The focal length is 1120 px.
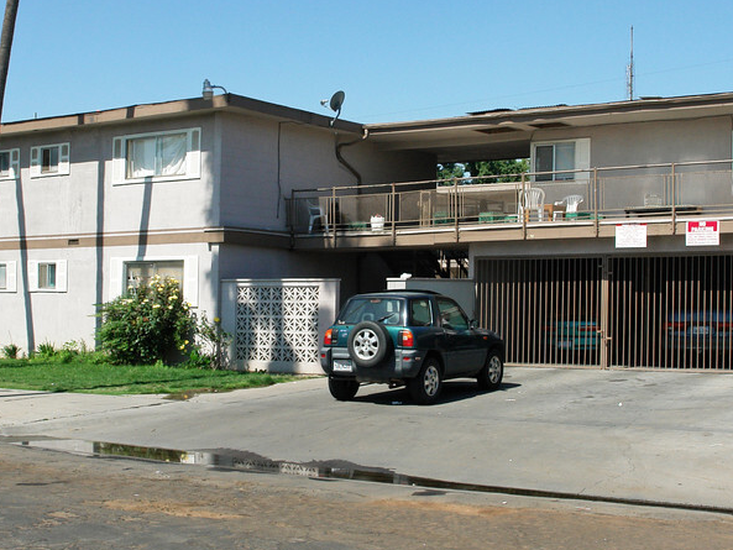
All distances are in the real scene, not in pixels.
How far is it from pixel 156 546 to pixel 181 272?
55.9 ft

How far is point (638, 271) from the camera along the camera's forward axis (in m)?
22.4

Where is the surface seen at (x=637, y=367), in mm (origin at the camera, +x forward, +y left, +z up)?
(21888, -5266, -1795)

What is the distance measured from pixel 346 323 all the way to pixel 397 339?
1065 millimetres

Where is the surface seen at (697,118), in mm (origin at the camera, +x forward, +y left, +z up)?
(23579, -7002, 3326)

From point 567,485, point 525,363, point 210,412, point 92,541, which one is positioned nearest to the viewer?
point 92,541

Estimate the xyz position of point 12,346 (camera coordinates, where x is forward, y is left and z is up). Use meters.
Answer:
(27.18, 8.61, -1.74)

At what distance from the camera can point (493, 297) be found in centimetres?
2390

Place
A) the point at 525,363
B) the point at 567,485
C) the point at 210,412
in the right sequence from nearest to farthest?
the point at 567,485
the point at 210,412
the point at 525,363

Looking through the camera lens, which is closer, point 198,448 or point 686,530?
point 686,530

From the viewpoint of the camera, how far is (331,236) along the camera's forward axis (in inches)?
991

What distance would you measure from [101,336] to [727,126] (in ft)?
45.8

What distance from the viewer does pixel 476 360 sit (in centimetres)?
1823

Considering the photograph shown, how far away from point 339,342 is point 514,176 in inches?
341

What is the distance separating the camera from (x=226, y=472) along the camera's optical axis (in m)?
11.7

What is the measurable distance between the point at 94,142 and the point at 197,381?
8351mm

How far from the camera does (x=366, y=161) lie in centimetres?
2819

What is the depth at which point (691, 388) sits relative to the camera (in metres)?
18.5

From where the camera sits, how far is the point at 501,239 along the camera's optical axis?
75.3 ft

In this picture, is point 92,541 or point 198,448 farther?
point 198,448

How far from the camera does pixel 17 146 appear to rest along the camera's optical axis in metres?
27.7

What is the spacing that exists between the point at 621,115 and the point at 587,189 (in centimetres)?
172

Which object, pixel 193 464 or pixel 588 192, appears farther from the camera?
pixel 588 192
